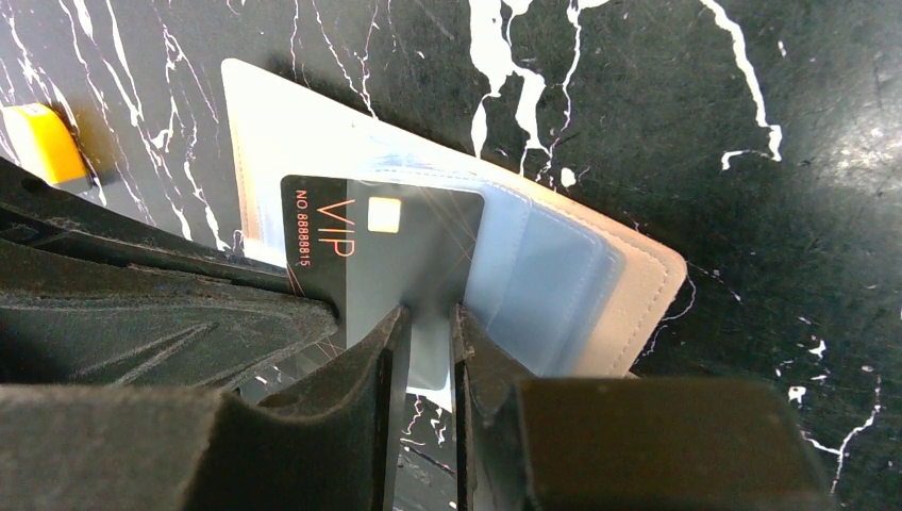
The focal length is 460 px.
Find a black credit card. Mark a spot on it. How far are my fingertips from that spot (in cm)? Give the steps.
Where the fingertips would meet: pixel (427, 315), depth ~ 14.9 cm
Black credit card: pixel (380, 236), depth ~ 13.6 cm
Forward = object depth - fingertip depth = 13.6 - 14.9 = -1.3 cm
Right of the fingertips ~ -1.3 cm
Down from the fingertips ~ -2.4 cm
Distance = sqrt(forward**2 + right**2 + down**2) = sqrt((-1.3)**2 + (-1.3)**2 + (-2.4)**2) = 3.0 cm
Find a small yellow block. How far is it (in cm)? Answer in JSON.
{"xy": [42, 141], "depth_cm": 27.8}
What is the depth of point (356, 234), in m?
0.136
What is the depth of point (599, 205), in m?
0.113
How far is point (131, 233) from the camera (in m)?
0.120
